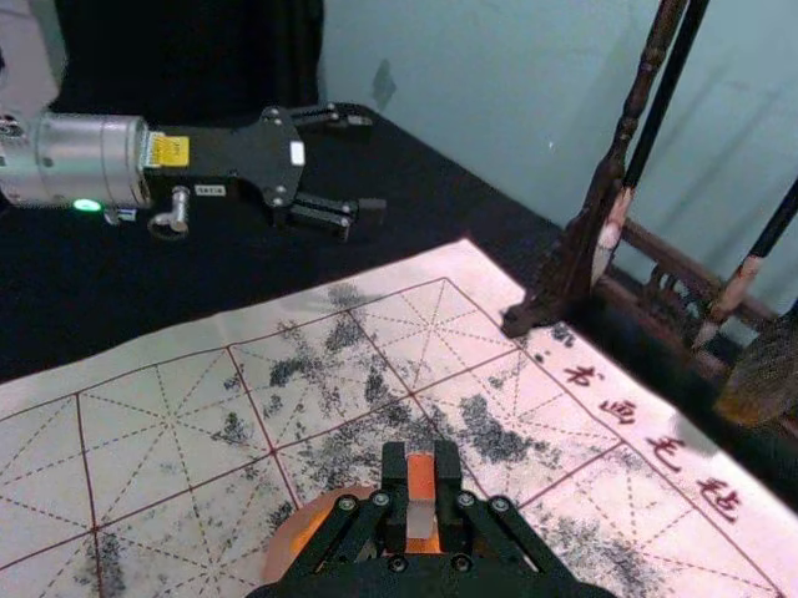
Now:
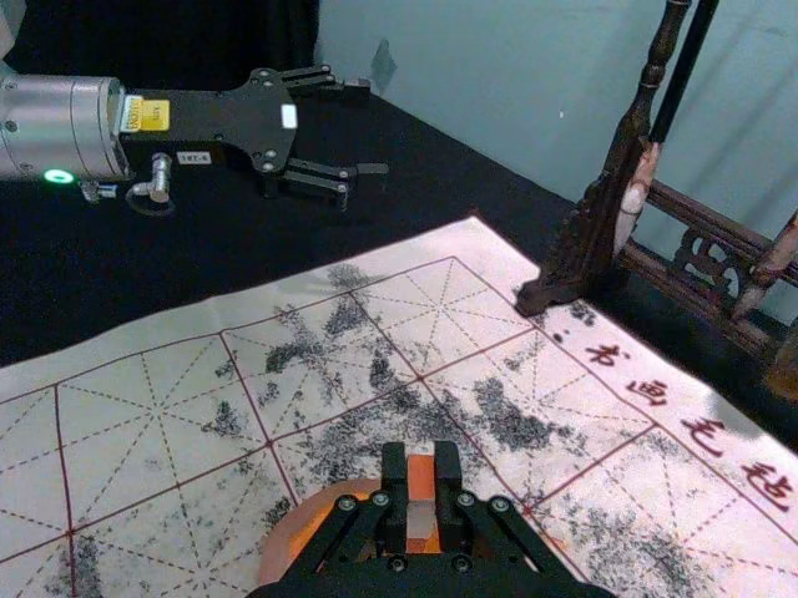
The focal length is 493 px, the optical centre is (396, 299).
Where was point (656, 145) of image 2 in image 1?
[629, 189]
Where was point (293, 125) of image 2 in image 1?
[301, 161]
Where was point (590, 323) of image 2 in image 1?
[569, 345]
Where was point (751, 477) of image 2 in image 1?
[704, 491]
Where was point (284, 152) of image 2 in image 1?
[293, 187]
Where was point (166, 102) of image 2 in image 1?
[186, 139]
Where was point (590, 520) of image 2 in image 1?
[559, 527]
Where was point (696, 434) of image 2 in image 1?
[658, 451]
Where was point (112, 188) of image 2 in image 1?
[132, 212]
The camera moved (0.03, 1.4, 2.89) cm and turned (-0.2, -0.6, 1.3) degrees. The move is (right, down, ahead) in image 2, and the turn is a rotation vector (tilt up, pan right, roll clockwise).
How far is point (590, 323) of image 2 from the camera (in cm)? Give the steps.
Same point in image 1: (569, 345)
Lens distortion: small
Without the rotation = (569, 345) rotated by (0.2, 0.6, -1.3) degrees = (576, 339)
Shift in y = 339 - 323 = 16 px
Pixels from centre = 339 - 299 = 40 px
Depth = (focal length * move down - pixels from centre * move ahead) / shift = (493 * 1.4 - 40 * 2.89) / 16 = (690.2 - 115.6) / 16 = 574.6 / 16 = 35.9 cm
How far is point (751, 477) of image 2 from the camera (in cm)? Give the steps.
Same point in image 1: (704, 491)
Lens distortion: small
Without the rotation = (704, 491) rotated by (0.2, 0.6, -1.3) degrees = (715, 483)
Shift in x = 715 - 751 = -36 px
Pixels from centre = 715 - 396 = 319 px
Depth = (focal length * move right - pixels from centre * move ahead) / shift = (493 * 0.03 - 319 * 2.89) / (-36) = (14.79 - 921.91) / (-36) = -907.12 / (-36) = 25.2 cm
